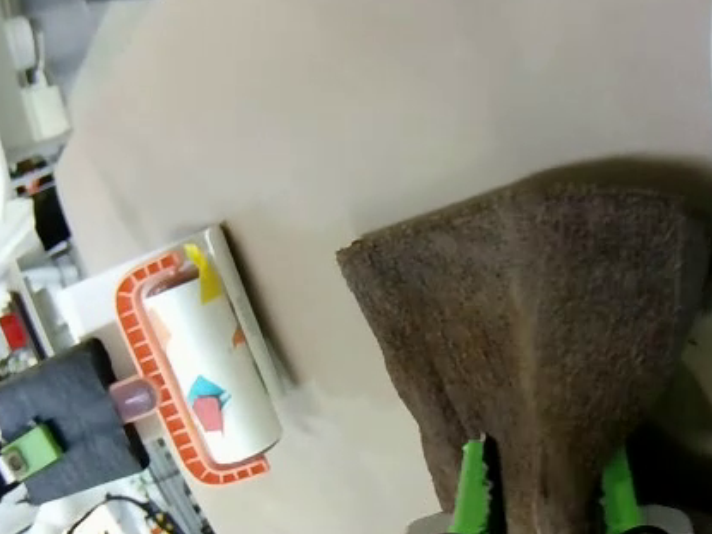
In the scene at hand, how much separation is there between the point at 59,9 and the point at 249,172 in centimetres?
364.4

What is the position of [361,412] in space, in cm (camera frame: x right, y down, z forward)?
(0.2, 7.2, 30.6)

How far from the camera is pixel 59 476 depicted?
1.109 feet

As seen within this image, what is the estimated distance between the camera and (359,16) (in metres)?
0.202

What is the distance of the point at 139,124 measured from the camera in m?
0.402

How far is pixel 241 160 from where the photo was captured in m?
0.305

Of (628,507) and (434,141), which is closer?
(628,507)

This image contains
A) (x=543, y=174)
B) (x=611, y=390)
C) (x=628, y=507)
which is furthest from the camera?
(x=543, y=174)

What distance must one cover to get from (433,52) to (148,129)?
26.3 cm

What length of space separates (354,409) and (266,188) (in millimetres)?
118

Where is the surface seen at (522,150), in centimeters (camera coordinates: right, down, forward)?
(4.7, -3.3, 17.1)

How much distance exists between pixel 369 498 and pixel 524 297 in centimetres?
23.8

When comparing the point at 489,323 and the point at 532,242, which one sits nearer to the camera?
the point at 532,242

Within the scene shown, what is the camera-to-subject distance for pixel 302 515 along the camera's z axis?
450 millimetres

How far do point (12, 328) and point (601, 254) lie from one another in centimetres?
229.3

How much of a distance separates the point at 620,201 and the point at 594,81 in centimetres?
3.7

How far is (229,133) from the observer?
12.06 inches

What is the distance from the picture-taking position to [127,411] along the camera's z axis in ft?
1.111

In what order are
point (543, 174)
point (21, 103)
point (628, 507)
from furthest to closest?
point (21, 103), point (543, 174), point (628, 507)

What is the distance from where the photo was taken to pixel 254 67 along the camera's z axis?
0.264 meters

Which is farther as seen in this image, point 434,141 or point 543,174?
point 434,141

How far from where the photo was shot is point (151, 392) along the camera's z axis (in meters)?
0.334

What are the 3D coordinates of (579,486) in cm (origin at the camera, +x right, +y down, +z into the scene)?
(4.9, 4.9, 12.6)
